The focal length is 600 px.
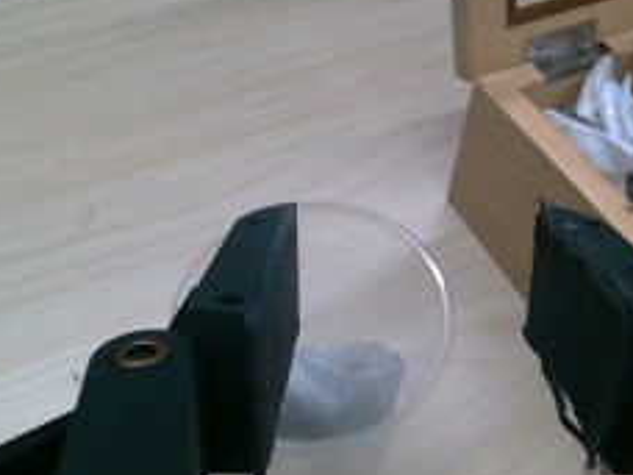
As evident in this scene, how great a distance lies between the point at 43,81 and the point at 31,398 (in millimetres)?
198

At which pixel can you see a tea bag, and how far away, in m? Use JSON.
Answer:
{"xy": [340, 384], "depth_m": 0.182}

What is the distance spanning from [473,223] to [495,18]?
0.308 ft

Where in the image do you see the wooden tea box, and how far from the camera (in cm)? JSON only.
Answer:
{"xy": [501, 170], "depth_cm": 24.2}

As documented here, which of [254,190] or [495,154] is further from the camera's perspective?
[254,190]

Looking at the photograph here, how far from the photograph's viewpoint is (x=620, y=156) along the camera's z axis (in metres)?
0.21

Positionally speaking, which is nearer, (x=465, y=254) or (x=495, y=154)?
(x=495, y=154)

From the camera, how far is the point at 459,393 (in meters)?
0.24

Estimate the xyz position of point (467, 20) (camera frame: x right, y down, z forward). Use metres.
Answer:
(0.059, -0.084, 0.228)

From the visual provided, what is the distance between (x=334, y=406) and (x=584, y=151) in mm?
129

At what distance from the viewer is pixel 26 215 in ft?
0.98

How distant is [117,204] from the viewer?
30.2cm

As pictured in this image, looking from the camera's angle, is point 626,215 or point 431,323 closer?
point 431,323

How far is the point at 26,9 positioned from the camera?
0.40 metres

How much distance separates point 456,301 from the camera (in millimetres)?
262

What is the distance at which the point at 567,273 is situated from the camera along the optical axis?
88mm

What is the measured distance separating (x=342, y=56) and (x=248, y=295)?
1.025ft

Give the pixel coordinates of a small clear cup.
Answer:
[326, 351]

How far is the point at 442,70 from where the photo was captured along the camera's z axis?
0.36 meters

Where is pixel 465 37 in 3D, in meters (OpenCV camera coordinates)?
(0.059, -0.079, 0.233)
